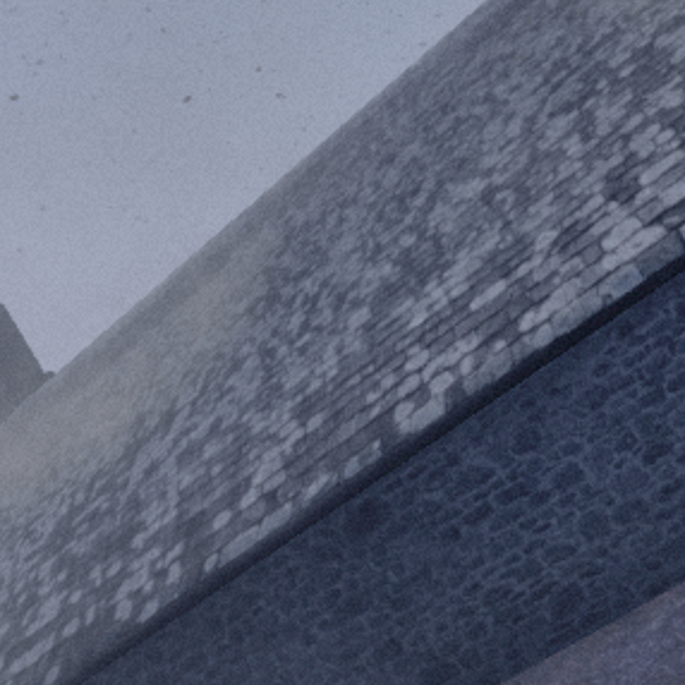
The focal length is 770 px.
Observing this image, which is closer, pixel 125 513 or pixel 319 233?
pixel 125 513

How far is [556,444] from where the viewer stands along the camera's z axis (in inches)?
326

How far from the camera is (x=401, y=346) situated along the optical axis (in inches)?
395

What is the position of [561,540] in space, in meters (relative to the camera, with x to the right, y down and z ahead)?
(2.46, 2.18, 8.40)

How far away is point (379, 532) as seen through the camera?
30.8 ft

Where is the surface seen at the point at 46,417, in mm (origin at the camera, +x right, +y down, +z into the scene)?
(-6714, 1662, 19713)

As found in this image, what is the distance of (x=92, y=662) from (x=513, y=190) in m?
8.47

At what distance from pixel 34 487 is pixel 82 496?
112 inches

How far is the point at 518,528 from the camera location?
8.61 metres

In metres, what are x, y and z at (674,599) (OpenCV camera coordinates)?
(3.41, 2.63, 7.59)

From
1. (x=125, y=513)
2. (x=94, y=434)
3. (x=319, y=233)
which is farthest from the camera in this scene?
(x=94, y=434)

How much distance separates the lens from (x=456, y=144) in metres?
11.9

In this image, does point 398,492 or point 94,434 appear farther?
point 94,434

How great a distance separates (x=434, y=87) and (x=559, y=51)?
327 cm

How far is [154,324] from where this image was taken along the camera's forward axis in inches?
706

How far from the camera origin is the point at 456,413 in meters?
8.59

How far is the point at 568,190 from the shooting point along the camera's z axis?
30.1 ft

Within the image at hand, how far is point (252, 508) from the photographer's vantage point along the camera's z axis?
1051 cm

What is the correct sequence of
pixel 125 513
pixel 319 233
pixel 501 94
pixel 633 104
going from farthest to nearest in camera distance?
pixel 319 233 → pixel 125 513 → pixel 501 94 → pixel 633 104

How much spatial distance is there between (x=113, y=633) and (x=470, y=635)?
5.02 m

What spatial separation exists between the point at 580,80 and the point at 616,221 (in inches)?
125

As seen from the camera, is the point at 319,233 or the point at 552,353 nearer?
the point at 552,353

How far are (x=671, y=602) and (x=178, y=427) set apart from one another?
8.52m
